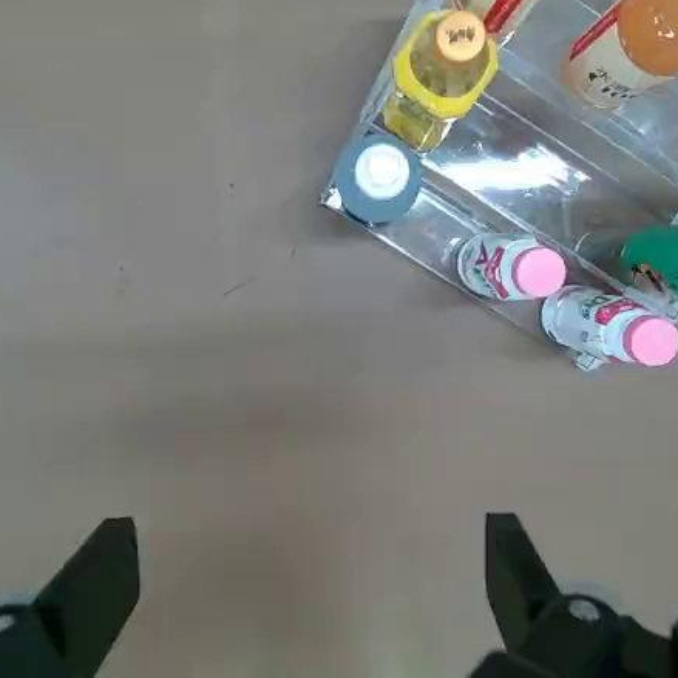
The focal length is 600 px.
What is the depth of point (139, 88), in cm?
64.0
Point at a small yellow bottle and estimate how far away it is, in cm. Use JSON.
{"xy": [445, 64], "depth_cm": 35.0}
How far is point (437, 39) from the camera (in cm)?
34.0
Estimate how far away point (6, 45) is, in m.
0.635
